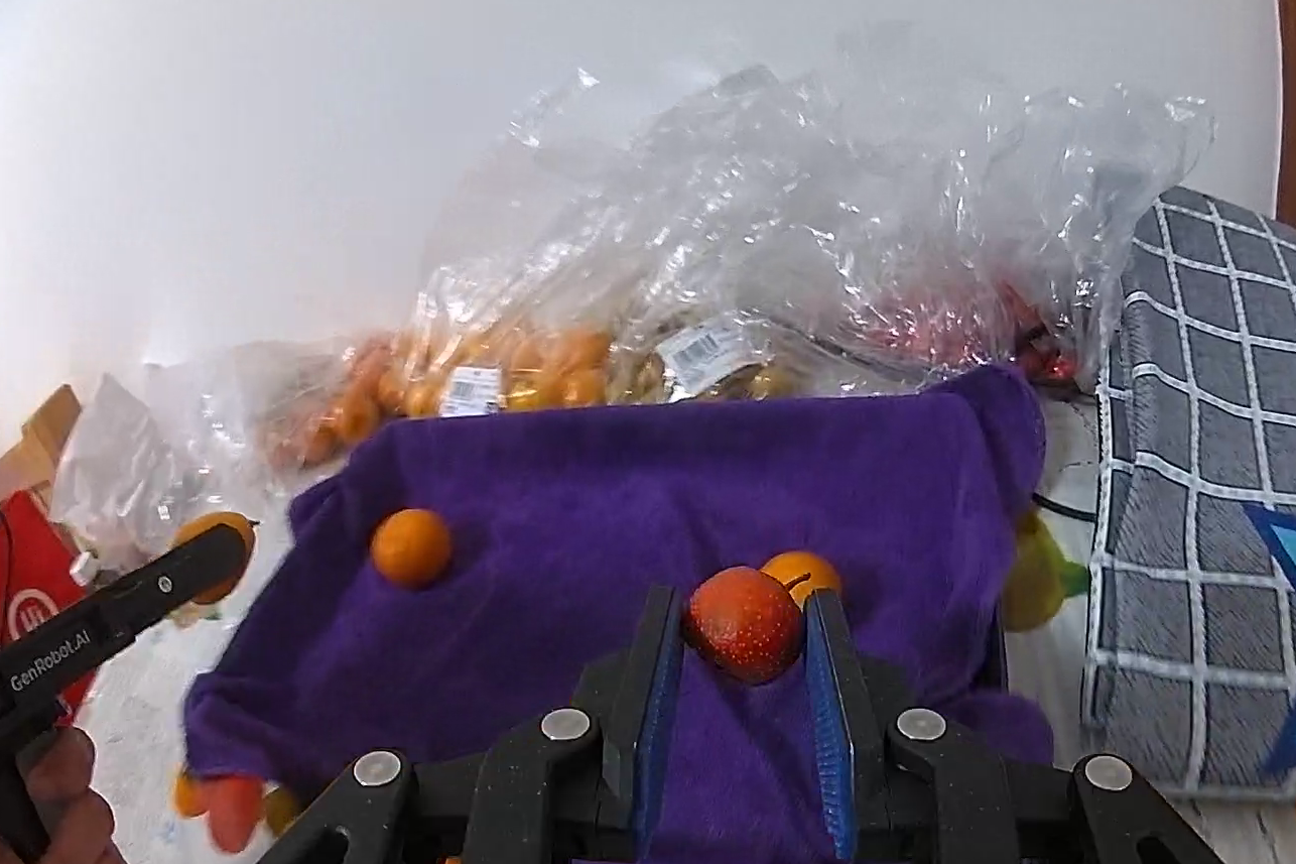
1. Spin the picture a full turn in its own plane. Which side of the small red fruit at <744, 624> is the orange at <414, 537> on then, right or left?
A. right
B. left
B. left
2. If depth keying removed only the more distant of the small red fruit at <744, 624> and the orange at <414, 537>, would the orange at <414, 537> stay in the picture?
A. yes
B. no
B. no
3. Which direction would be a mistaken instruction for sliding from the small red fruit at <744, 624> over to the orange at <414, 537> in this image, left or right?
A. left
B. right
B. right
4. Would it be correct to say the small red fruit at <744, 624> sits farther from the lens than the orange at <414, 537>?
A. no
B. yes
A. no
